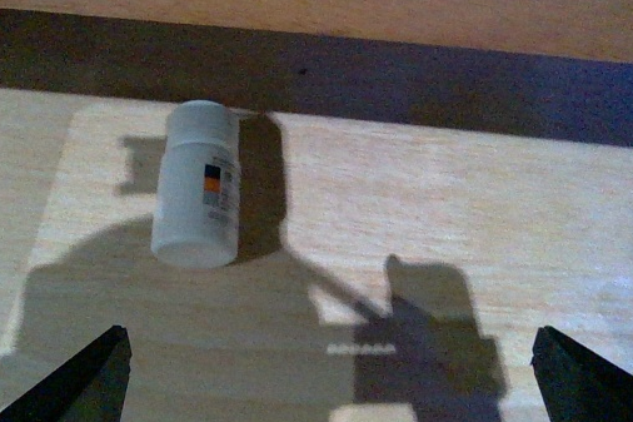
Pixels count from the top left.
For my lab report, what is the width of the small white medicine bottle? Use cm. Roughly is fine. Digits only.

3

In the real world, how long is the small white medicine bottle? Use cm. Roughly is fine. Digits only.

6

